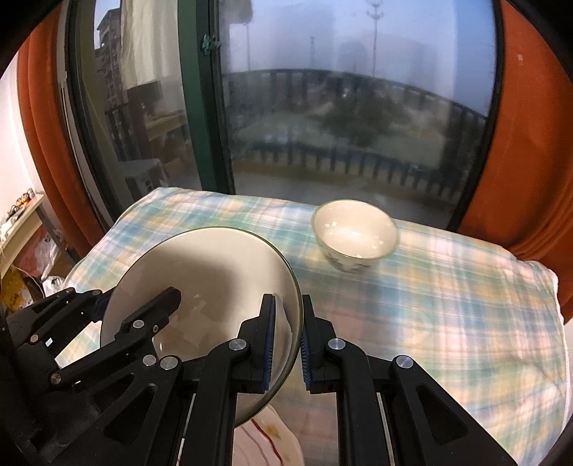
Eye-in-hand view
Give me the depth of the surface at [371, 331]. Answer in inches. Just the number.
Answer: 10.0
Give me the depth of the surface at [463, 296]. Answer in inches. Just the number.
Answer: 10.8
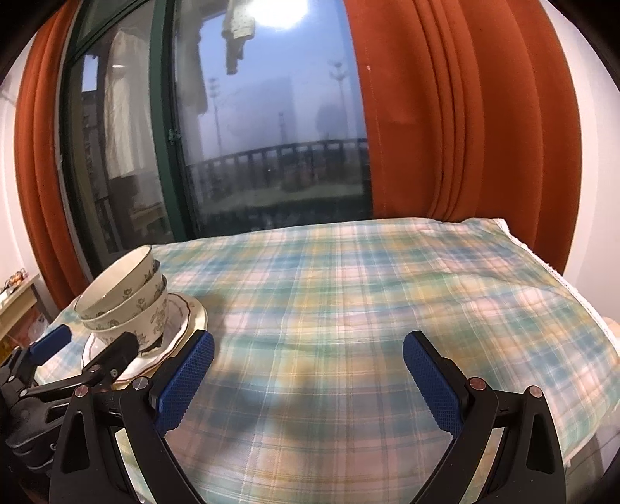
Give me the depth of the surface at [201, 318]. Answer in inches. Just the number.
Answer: 10.6
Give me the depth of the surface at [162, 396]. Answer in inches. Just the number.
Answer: 2.4
